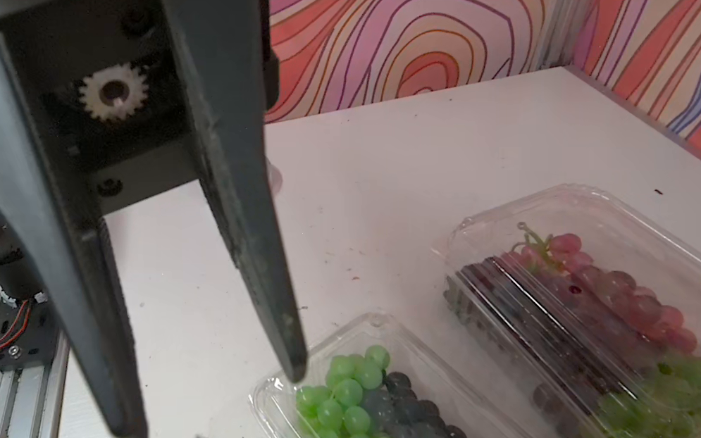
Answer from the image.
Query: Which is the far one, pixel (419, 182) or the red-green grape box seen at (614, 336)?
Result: Pixel (419, 182), by depth.
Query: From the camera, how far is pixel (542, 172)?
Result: About 64.8cm.
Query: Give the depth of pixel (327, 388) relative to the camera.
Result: Pixel (327, 388) sits about 36.8cm away.
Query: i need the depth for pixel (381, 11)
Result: Roughly 75.2cm.
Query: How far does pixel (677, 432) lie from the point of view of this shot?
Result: 37.7cm from the camera.
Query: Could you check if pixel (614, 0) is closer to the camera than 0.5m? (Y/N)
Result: N
